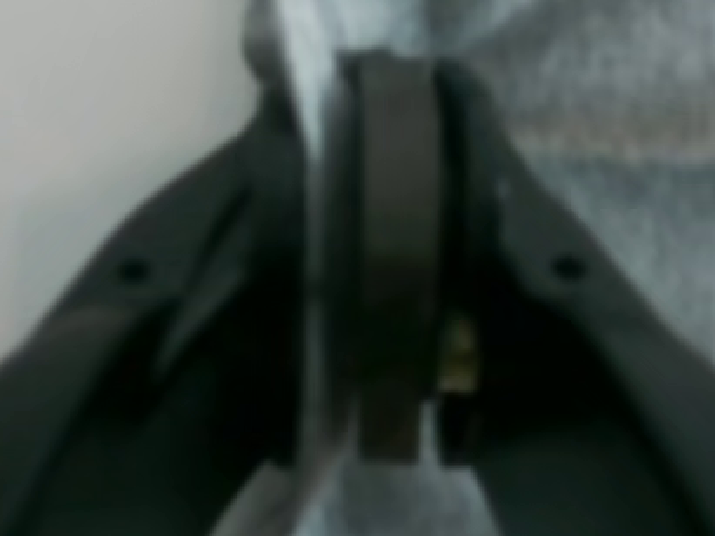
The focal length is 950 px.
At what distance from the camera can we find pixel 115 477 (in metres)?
0.08

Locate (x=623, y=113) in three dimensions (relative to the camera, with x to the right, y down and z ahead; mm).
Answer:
(35, -20, 121)

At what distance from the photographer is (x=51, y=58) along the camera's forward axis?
0.414ft

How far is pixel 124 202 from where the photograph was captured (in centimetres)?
13.3

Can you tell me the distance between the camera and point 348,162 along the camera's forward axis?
101 mm

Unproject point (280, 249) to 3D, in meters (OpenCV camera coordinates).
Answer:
(-0.007, -0.002, 0.092)

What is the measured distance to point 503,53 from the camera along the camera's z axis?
0.12m

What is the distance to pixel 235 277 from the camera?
0.09 m

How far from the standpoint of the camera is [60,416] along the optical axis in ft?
0.23

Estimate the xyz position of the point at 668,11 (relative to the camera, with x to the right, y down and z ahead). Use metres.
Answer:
(0.040, -0.033, 0.119)

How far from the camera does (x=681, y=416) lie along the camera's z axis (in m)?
0.07

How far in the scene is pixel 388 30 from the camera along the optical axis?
11.5cm
